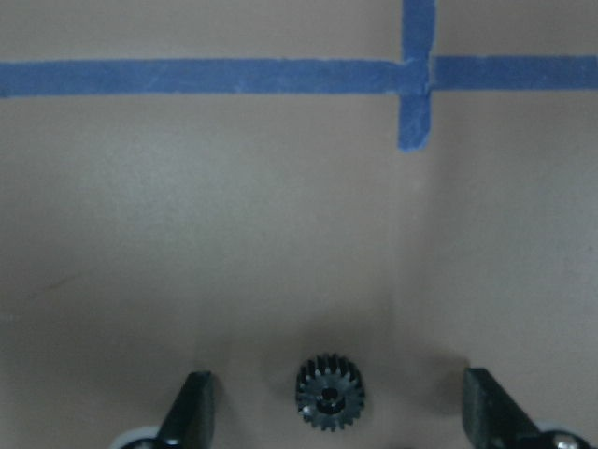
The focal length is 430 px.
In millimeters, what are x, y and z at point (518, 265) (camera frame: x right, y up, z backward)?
(70, -13, -139)

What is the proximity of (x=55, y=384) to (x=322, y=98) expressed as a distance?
0.418 feet

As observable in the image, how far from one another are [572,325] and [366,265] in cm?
7.2

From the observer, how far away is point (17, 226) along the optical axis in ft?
0.44

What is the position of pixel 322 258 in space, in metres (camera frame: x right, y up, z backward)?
(0.007, -0.010, -0.138)

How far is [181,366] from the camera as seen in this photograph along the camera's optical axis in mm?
143

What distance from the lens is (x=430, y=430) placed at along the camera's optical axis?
14.8 centimetres

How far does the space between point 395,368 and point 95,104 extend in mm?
126

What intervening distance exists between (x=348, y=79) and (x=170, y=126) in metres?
0.06

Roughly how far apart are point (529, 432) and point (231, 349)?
0.289ft

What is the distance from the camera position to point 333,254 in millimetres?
138

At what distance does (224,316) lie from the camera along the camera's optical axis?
0.461 feet

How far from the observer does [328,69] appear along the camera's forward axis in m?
0.13

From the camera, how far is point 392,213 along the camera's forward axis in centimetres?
13.6

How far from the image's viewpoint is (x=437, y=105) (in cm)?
13.0

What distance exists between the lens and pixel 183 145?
0.431 feet

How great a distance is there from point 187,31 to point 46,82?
4.5 cm

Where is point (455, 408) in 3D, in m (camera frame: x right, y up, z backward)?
(0.052, -0.062, -0.147)

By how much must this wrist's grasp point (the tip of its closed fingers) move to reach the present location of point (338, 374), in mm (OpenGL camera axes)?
(-1, 11, 26)

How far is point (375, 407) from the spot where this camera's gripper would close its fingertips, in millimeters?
19

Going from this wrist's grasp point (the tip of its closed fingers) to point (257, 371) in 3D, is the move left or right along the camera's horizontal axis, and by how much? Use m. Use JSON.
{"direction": "left", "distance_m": 0.027}
